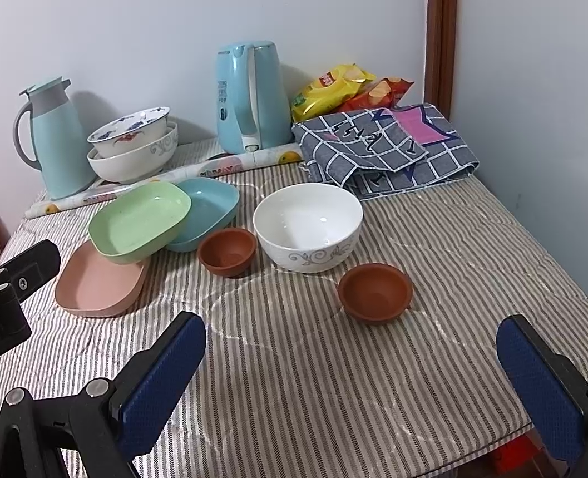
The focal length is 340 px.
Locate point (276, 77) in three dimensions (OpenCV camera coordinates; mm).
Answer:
(-40, -288, 571)

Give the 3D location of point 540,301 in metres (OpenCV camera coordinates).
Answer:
(0.272, 0.076, 0.308)

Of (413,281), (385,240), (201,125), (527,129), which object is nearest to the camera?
(413,281)

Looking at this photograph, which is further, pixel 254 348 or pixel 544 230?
pixel 544 230

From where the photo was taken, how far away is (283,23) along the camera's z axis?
0.615 m

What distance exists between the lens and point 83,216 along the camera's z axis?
552 mm

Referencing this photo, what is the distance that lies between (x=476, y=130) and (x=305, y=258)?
1.783 ft

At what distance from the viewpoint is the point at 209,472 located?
233mm

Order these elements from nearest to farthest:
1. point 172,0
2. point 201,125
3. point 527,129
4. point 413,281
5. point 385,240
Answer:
point 413,281
point 385,240
point 527,129
point 172,0
point 201,125

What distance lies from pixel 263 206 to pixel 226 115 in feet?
0.899

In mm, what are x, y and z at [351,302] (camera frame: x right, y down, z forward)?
(56, 63, 333)

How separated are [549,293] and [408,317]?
0.587 ft

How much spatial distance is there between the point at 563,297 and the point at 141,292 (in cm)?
51.1

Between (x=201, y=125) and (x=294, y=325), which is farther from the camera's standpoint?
(x=201, y=125)

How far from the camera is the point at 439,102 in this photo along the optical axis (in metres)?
0.730

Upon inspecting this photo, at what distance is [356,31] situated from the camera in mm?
643

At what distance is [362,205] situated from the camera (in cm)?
48.2

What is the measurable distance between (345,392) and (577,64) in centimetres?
53.0

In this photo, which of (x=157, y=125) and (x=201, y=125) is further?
(x=201, y=125)

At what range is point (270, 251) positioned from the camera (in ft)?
1.190

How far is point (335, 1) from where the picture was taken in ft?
1.957

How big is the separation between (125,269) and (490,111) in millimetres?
702

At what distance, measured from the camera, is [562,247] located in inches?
17.78
